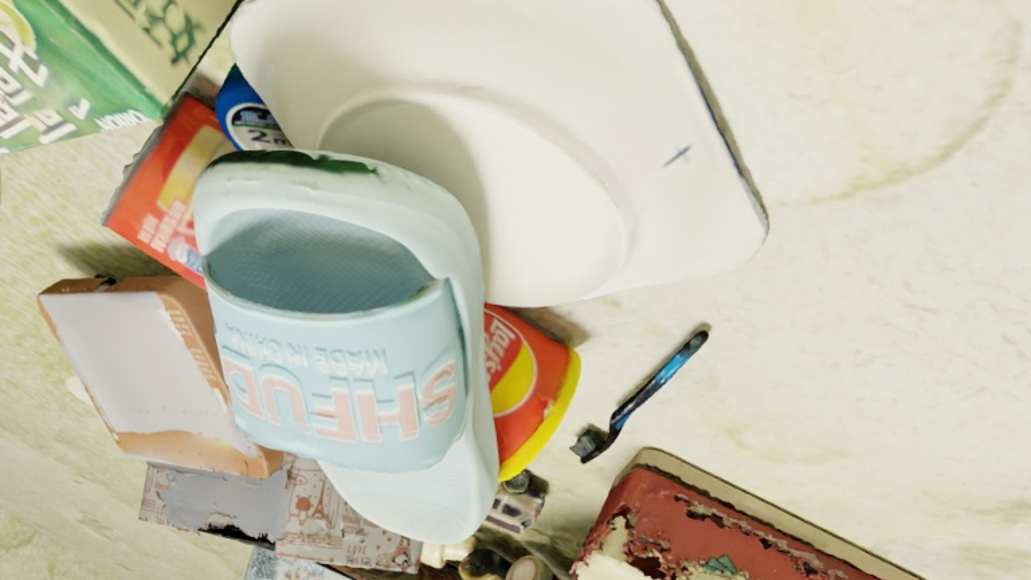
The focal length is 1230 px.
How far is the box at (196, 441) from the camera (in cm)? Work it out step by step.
Edge pixels: (39, 296), (416, 569)
Real size across the line of sight ~ 30.5 cm
Apparent size = sqrt((416 - 39)**2 + (569 - 296)**2) = 465 px
Distance from the camera = focal length * real size / apparent size = 1230 * 30.5 / 465 = 80.7 cm
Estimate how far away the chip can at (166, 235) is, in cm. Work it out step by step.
Edge pixels: (138, 153), (556, 432)
Real size across the line of sight ~ 22.5 cm
Apparent size = sqrt((556 - 138)**2 + (432 - 153)**2) = 503 px
Distance from the camera = focal length * real size / apparent size = 1230 * 22.5 / 503 = 55.0 cm
